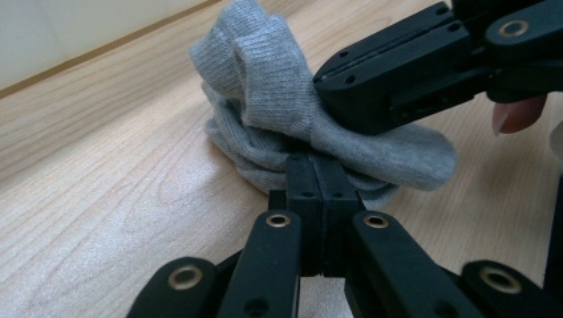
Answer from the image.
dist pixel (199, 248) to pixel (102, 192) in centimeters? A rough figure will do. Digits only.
4
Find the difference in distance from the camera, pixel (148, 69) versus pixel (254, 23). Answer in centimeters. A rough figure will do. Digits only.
7
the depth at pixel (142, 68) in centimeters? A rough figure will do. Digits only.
14
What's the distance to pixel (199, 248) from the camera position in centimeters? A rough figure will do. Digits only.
10
